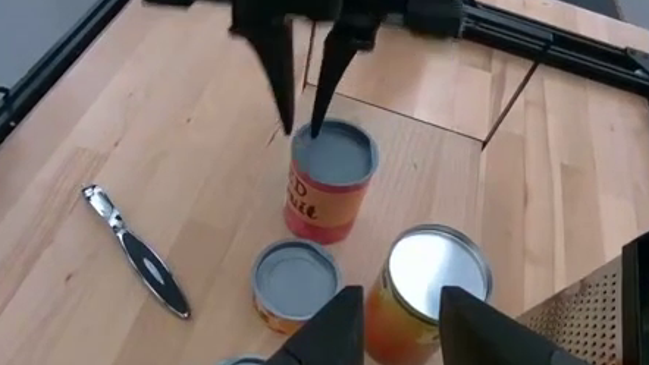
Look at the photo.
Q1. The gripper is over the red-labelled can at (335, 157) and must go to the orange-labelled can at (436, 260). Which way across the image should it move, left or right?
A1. Right

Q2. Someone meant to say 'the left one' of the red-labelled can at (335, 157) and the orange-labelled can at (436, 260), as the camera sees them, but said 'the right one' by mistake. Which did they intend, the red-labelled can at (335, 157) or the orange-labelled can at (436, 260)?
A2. The red-labelled can

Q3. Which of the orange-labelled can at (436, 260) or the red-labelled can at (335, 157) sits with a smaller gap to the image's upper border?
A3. The red-labelled can

